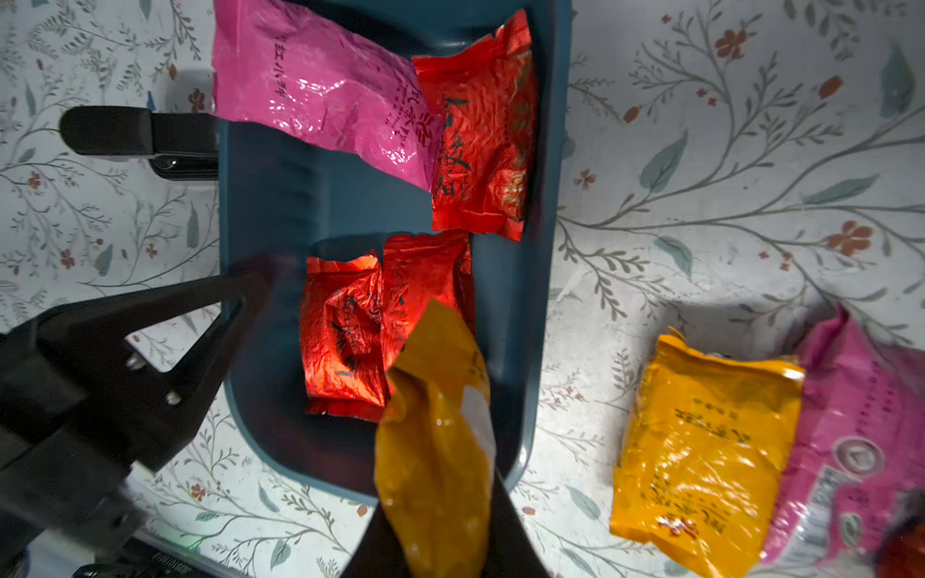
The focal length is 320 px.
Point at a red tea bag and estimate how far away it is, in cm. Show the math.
Location: (425, 261)
Edges: (382, 303), (473, 296)
Size in pixels = √((473 − 382)² + (303 − 296)²) = 91 px
Physical size ≈ 5.3 cm
Depth = focal length × physical size ÷ size in pixels = 320 × 5.3 ÷ 91 = 18.6 cm
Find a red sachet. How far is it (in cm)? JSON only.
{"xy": [480, 83], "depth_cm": 13.7}
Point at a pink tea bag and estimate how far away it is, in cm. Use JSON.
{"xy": [306, 79], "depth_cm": 14.5}
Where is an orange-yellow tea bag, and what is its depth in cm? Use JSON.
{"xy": [708, 438], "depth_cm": 14.7}
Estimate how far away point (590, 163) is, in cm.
18.2
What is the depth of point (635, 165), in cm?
17.7
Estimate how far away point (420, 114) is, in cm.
15.8
